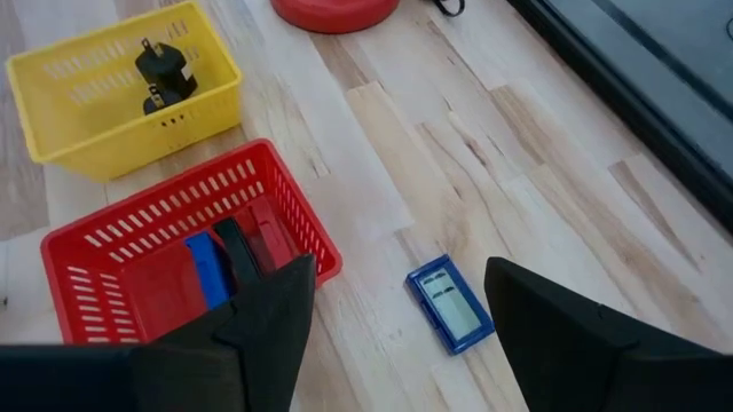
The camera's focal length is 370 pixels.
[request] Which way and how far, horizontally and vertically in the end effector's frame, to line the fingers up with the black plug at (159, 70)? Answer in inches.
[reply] 7.2 in to the left / 2.2 in up
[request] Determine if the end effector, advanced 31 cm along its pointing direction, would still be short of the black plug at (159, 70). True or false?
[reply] False
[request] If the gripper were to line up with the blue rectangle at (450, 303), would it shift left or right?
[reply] Right
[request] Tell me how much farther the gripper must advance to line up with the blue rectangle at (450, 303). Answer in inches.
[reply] 4.9 in
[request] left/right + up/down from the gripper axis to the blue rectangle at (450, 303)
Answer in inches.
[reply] 1.9 in to the right / 3.8 in down
